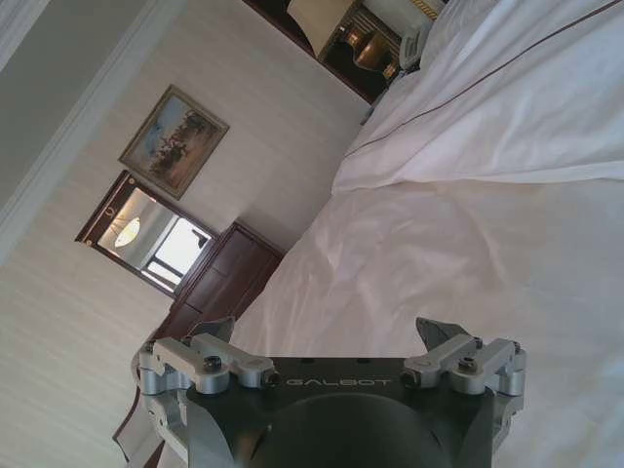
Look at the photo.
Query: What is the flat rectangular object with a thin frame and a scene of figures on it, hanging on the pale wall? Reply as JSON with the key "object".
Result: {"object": "framed painting"}
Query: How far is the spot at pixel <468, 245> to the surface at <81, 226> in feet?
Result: I get 11.5 ft.
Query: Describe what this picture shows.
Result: A robot gripper is held over a bed with white sheets in a tilted view of a room with a lamp, a framed painting, a mirror and dark wooden furniture.
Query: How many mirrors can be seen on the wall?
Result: Just one
